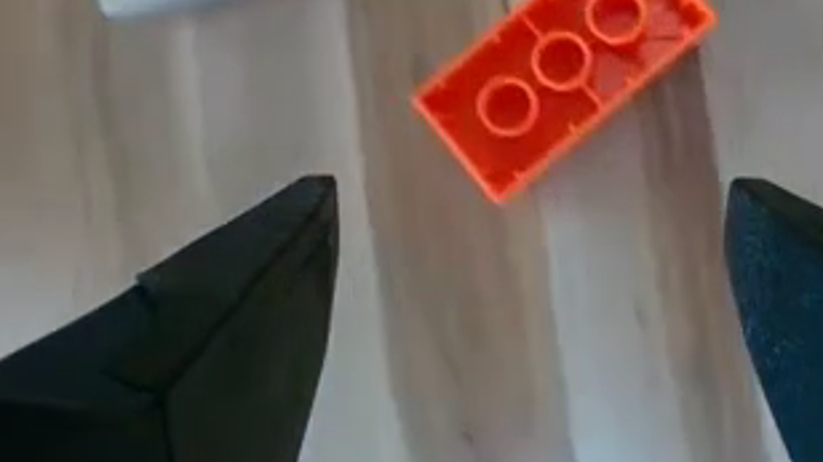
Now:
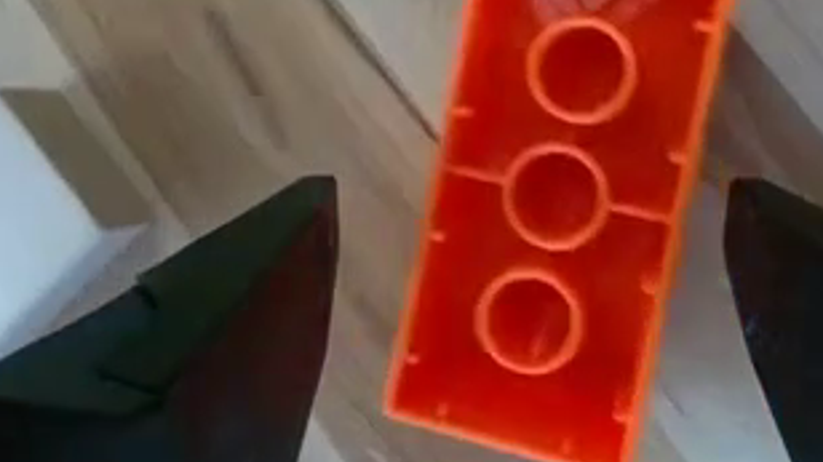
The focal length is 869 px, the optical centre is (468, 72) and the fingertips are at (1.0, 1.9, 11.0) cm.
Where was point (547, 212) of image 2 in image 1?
[551, 65]
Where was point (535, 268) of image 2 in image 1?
[528, 85]
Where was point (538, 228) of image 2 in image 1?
[542, 69]
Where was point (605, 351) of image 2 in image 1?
[530, 142]
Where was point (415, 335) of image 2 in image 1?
[450, 76]
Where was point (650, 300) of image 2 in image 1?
[569, 133]
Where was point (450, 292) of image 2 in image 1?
[479, 68]
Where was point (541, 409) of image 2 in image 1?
[484, 147]
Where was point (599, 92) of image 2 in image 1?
[616, 29]
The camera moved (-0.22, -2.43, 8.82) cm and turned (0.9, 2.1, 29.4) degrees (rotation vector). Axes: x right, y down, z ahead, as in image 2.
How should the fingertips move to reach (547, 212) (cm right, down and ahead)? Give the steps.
Same point in image 1: (551, 65)
Lens distortion: small
Corrected for the turn = (551, 65) rotated by (-0.9, -2.1, -29.4) degrees = (510, 46)
Shift in y = 46 - 212 = -166 px
Pixels from centre = 46 - 72 = -26 px
Depth = (focal length × move down - pixels from centre × move ahead) / shift = (869 × (-2.43) - (-26) × 8.82) / (-166) = (-2111.67 - (-229.32)) / (-166) = -1882.35 / (-166) = 11.3 cm
Right of the camera = (x - centre x) × depth / focal length = (547 - 468) × 11.3 / 869 = 1.0 cm
Down from the camera = (y - centre y) × depth / focal length = (212 - 72) × 11.3 / 869 = 1.8 cm
From the fingertips = (right, down, depth) - fingertips = (1.0, 1.8, 11.3) - (1.0, 1.9, 11.0) = (0.0, -0.1, 0.3) cm
Between the fingers? yes
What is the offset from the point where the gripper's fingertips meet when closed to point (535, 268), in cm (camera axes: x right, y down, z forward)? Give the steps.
Same point in image 1: (528, 85)
Lens distortion: small
Corrected for the turn = (528, 85) rotated by (-0.9, -2.1, -29.4) degrees = (500, 75)
Shift in y = 75 - 268 = -193 px
Pixels from centre = 75 - 72 = 3 px
Depth = (focal length × move down - pixels from centre × move ahead) / shift = (869 × (-2.43) - 3 × 8.82) / (-193) = (-2111.67 - 26.46) / (-193) = -2138.13 / (-193) = 11.1 cm
Right of the camera = (x - centre x) × depth / focal length = (535 - 468) × 11.1 / 869 = 0.9 cm
Down from the camera = (y - centre y) × depth / focal length = (268 - 72) × 11.1 / 869 = 2.5 cm
From the fingertips = (right, down, depth) - fingertips = (0.9, 2.5, 11.1) - (1.0, 1.9, 11.0) = (-0.1, 0.6, 0.1) cm
Between the fingers? yes
